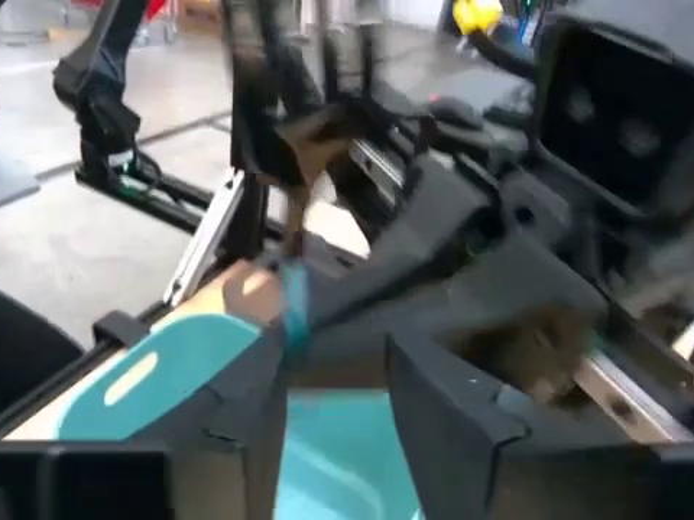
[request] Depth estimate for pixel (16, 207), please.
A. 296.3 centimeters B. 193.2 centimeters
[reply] B
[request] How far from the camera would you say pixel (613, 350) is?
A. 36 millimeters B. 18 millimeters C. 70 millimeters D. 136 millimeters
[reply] D
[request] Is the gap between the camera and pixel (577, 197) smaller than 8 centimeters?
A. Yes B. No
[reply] B
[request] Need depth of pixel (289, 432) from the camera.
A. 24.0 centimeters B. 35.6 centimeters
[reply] B
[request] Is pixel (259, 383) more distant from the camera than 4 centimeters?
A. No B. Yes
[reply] B
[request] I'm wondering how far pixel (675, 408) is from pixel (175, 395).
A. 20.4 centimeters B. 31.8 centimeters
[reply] B
